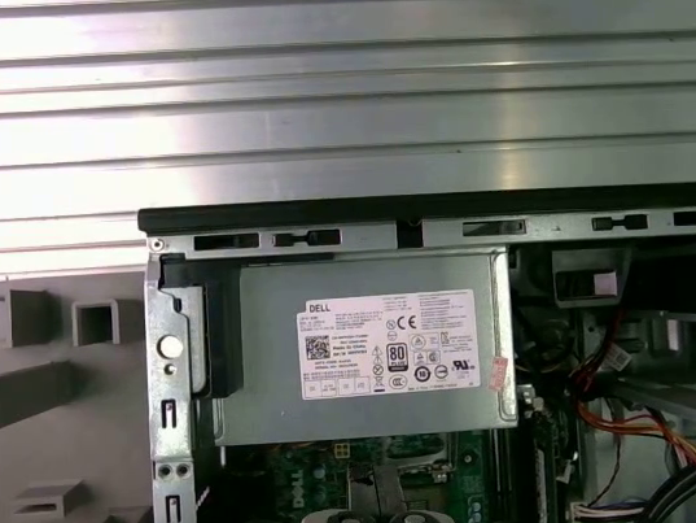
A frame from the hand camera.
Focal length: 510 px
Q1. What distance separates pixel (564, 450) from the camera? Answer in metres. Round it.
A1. 0.35 m

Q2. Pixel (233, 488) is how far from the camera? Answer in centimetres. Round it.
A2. 27 cm

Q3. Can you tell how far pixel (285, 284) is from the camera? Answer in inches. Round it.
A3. 9 in

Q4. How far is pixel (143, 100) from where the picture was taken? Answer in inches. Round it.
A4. 15 in

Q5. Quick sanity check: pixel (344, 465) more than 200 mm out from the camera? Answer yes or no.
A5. yes

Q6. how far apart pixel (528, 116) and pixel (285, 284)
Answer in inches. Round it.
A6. 11 in

